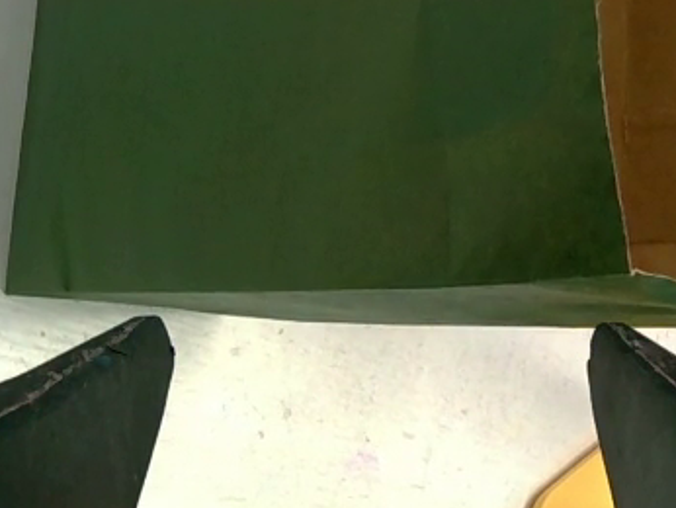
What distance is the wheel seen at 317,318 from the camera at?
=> I can't answer that: there isn't a wheel in the photo.
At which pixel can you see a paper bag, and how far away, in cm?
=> 323,49, 18.8 cm
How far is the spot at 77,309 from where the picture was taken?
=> The range from the camera to the spot at 77,309 is 34.9 cm.
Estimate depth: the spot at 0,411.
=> As far as I can tell, the spot at 0,411 is 10.0 cm from the camera.
